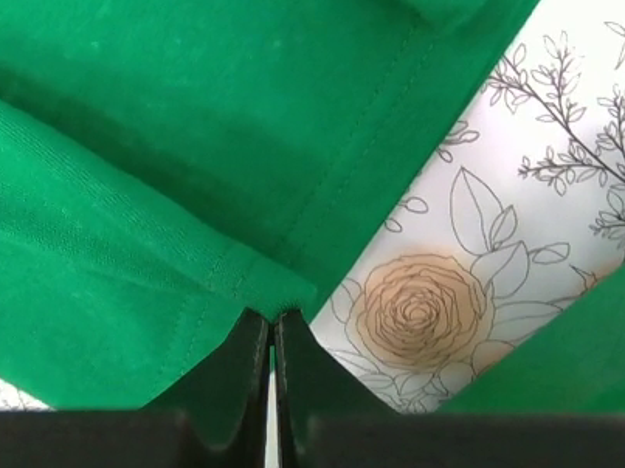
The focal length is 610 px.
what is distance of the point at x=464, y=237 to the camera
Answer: 0.170 meters, roughly.
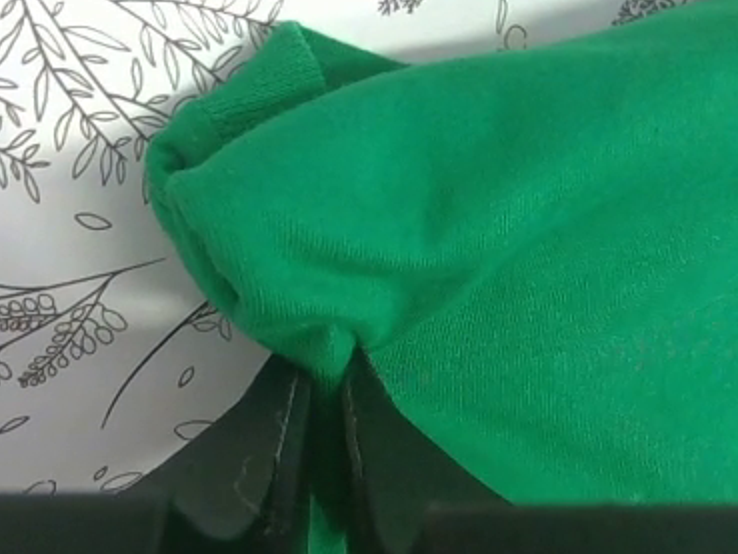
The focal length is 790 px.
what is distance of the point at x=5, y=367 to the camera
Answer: 0.123 meters, roughly.
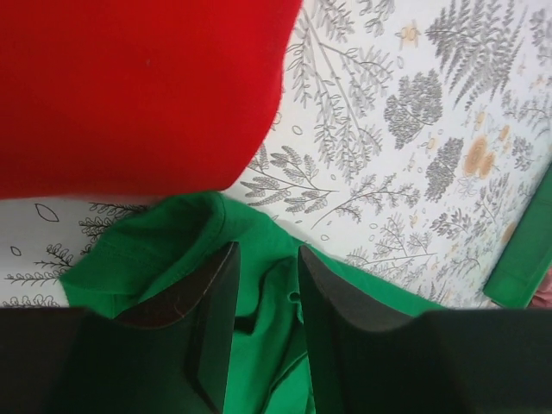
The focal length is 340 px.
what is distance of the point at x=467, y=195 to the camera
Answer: 0.362 meters, roughly.
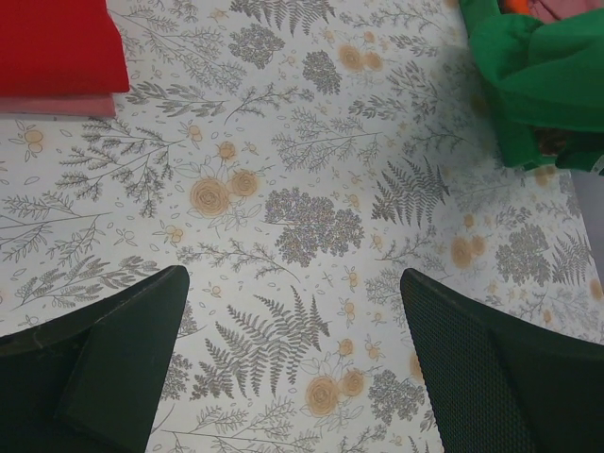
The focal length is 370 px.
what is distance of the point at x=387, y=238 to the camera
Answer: 0.470 meters, roughly.
